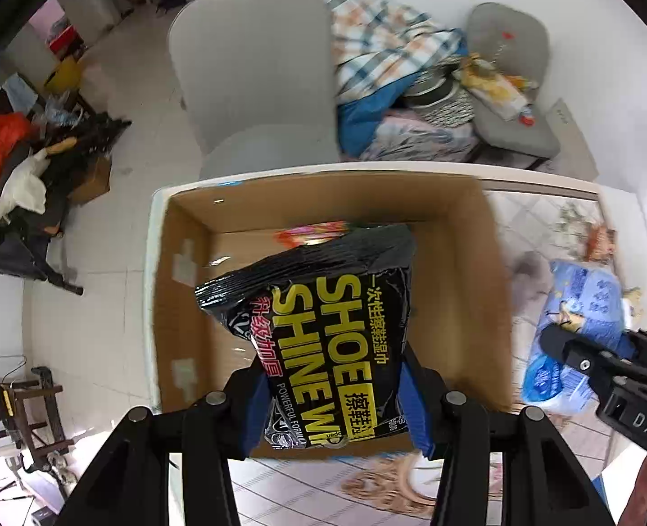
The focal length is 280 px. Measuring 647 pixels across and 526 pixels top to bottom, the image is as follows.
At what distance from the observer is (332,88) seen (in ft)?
1.895

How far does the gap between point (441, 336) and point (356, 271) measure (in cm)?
26.4

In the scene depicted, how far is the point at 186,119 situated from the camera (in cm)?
124.6

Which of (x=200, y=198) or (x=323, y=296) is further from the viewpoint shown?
(x=200, y=198)

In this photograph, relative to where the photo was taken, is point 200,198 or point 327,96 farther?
point 327,96

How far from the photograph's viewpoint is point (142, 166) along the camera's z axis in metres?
1.188

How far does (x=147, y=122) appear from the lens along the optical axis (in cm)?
126.5

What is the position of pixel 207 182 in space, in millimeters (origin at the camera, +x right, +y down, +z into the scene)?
(-164, -114, 357)

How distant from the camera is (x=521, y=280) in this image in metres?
0.324

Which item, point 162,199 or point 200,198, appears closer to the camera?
point 200,198

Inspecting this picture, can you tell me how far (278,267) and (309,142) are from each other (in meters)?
0.678

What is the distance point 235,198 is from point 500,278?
271 millimetres

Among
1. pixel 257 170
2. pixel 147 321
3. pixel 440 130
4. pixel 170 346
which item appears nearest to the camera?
pixel 170 346

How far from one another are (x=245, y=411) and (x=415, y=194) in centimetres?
26.1

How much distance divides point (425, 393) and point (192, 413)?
0.241 feet

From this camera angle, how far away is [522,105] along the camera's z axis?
25.96 inches

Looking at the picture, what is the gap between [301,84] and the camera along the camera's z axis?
56.7 centimetres

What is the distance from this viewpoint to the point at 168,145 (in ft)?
3.970

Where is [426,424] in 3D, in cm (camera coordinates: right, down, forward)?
(3.0, 4.7, 6.7)

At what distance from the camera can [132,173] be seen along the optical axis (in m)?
1.183

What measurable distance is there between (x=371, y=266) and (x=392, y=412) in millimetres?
68

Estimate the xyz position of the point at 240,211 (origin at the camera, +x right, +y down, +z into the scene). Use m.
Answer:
(-0.091, -0.056, 0.291)

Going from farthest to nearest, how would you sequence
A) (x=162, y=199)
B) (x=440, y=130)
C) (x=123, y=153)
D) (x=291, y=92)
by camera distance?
1. (x=123, y=153)
2. (x=440, y=130)
3. (x=291, y=92)
4. (x=162, y=199)
